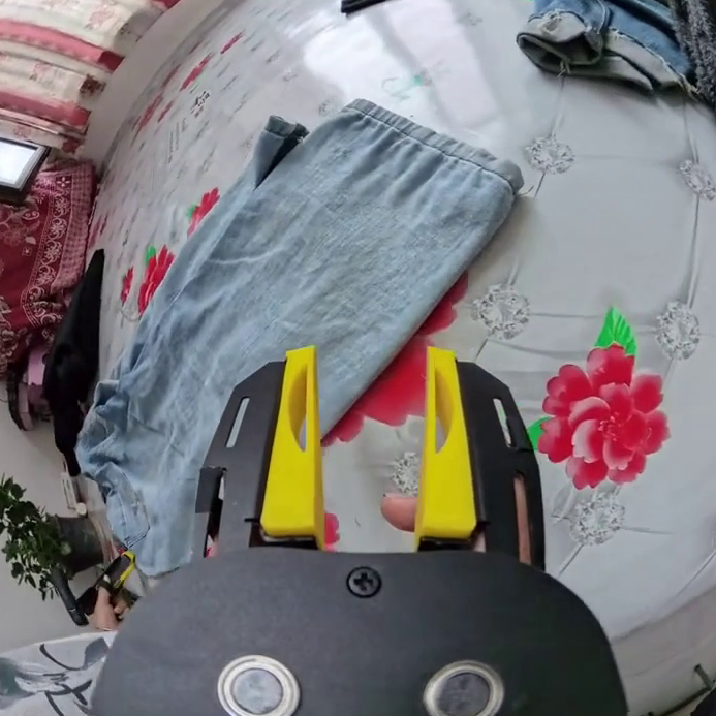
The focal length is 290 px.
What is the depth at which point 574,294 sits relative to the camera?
14.7cm

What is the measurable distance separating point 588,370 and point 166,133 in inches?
40.03

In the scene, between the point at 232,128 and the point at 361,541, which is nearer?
the point at 361,541

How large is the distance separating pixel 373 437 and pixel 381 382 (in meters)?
0.041

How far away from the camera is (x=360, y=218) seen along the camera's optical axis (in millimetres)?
217

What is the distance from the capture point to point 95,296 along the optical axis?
64.9 cm

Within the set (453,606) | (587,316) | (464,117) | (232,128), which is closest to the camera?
(453,606)

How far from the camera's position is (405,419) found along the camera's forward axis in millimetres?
200

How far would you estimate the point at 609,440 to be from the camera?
0.131 m

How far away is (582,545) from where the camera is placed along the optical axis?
0.129 metres

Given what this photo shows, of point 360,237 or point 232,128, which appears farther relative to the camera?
point 232,128

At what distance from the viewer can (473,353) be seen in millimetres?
178

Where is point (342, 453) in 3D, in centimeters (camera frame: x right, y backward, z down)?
(-1.2, -22.3, 7.5)

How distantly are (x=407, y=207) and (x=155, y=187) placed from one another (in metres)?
0.666

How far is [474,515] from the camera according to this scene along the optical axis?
61 mm

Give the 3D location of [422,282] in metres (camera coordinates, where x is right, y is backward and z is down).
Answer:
(0.043, -0.190, -0.051)

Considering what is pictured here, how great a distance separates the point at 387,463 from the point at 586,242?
205mm

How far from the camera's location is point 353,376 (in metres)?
0.210

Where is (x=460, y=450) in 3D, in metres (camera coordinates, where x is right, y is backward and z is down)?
(0.028, -0.075, 0.026)

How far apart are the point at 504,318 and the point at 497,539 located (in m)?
0.145

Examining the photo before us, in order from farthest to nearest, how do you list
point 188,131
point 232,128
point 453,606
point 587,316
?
point 188,131 > point 232,128 > point 587,316 > point 453,606

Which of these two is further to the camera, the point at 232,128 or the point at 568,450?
the point at 232,128

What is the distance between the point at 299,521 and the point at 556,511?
0.171 metres
